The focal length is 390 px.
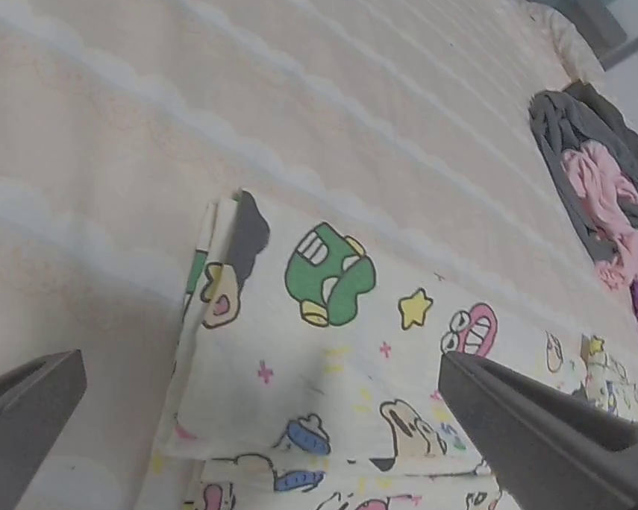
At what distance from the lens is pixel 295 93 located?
213 millimetres

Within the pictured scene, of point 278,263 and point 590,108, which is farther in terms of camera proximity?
point 590,108

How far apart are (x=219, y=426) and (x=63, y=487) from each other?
0.177 ft

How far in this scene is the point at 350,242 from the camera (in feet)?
0.609

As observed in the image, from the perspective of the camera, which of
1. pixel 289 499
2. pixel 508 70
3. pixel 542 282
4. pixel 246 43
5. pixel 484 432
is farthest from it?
pixel 508 70

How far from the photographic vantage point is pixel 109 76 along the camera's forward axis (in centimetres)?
14.0

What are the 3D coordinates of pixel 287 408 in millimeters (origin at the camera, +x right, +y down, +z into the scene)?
(-11, 58, 144)

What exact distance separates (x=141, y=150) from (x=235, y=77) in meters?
0.074

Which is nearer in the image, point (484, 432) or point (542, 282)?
point (484, 432)

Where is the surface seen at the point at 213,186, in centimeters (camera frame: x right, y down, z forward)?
(-4.5, -2.9, 16.2)

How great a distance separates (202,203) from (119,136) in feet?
0.148

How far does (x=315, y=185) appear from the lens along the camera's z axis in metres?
0.201

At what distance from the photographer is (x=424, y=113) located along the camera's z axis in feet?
1.003

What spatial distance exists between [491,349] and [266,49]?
0.232m

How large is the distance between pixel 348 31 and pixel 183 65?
0.164 m

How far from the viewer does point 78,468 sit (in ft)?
0.337

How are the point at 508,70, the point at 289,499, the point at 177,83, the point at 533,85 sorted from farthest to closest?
the point at 533,85 > the point at 508,70 > the point at 177,83 > the point at 289,499

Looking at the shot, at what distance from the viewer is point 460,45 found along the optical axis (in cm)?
44.1

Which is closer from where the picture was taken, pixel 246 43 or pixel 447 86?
pixel 246 43

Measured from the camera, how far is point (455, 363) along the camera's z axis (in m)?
0.095

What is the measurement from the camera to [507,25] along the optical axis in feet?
2.319

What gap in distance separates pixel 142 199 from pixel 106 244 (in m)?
0.024

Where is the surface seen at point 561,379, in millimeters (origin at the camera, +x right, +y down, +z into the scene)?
(198, 107, 297)
